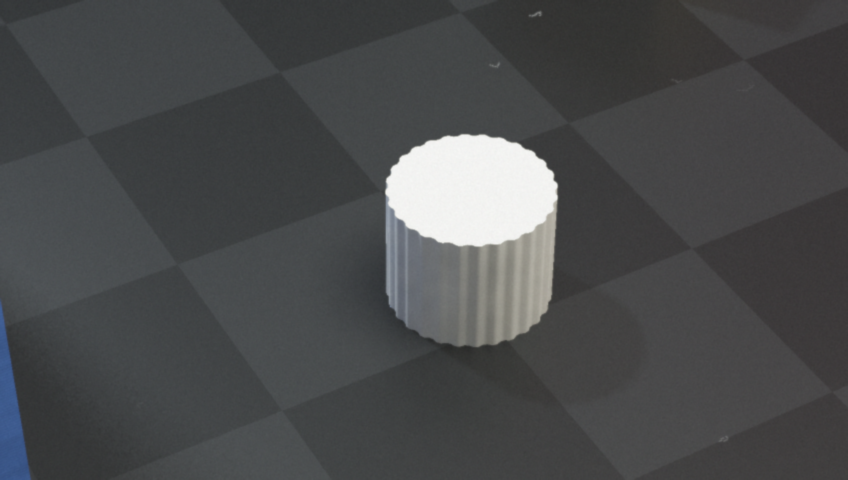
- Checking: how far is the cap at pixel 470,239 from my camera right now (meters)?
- 0.423 m.
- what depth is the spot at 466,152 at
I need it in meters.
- 0.443 m.
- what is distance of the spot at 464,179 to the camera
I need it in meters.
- 0.436 m.
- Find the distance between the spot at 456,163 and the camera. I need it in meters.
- 0.440 m.
